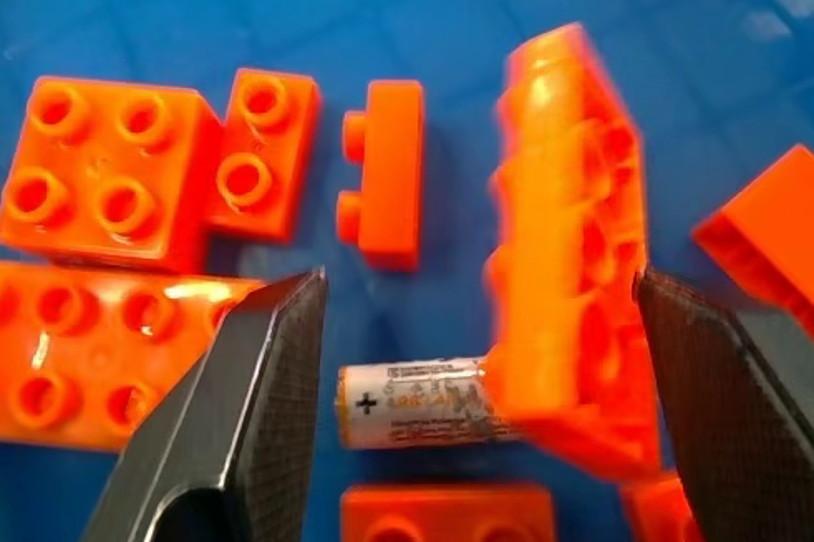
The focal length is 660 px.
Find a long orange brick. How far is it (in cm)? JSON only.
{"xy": [572, 254], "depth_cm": 8.7}
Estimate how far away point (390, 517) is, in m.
0.10
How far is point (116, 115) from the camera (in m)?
0.12
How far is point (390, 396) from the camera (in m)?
0.11
